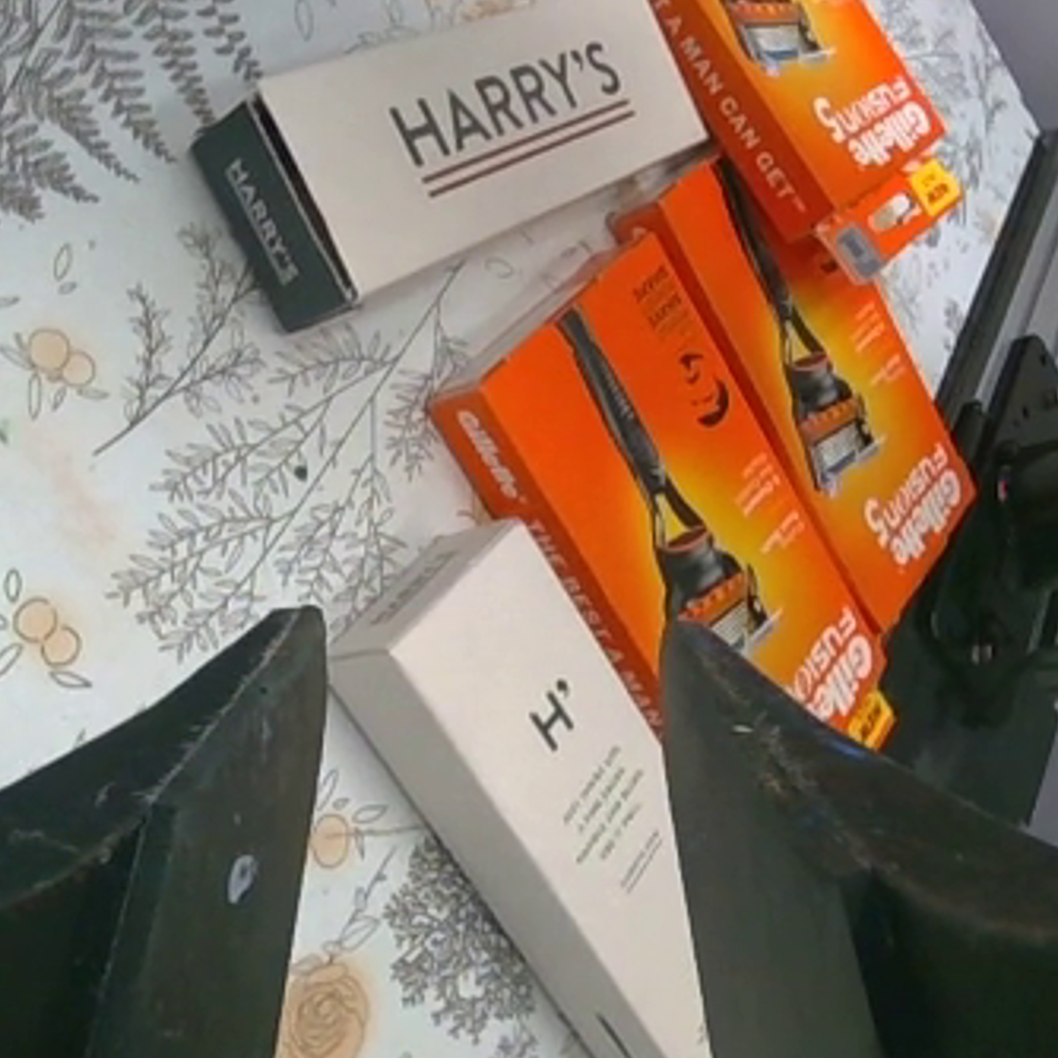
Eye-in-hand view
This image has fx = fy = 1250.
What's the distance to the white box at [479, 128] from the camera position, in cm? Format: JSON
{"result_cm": 33.5}
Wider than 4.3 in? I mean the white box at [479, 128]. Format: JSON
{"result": false}
